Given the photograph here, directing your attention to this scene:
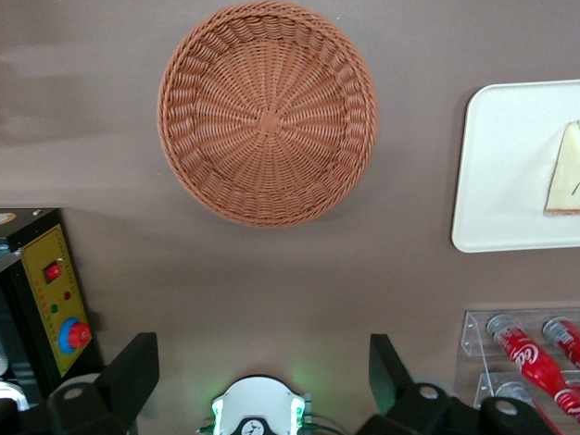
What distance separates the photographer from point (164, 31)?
19.29 inches

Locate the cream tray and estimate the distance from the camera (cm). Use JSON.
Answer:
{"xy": [504, 165], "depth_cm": 55.4}

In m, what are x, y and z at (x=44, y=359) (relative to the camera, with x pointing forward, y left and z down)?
(0.538, 0.370, 0.215)

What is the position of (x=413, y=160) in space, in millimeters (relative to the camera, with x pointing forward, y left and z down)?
(553, -191, -88)

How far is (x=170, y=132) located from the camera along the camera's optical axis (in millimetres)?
491

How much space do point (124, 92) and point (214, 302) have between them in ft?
1.22

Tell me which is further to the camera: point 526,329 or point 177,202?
point 526,329

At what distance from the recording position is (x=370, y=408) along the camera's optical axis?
74.3 centimetres

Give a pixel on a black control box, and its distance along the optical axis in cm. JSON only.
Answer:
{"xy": [56, 292], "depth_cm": 56.2}

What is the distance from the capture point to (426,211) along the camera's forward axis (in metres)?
0.58

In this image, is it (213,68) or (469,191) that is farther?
(469,191)

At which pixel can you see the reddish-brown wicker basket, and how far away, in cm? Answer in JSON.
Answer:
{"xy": [267, 112], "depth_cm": 51.3}

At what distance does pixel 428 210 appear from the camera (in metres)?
0.58

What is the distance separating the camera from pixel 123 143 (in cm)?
54.4

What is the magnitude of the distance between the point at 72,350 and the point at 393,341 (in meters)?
0.56

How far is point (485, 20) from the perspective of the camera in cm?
48.4

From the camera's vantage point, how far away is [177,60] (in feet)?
1.48

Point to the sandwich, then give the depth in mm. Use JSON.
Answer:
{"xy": [569, 170], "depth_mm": 526}

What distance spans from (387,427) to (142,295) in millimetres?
635

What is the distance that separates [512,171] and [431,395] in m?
0.56
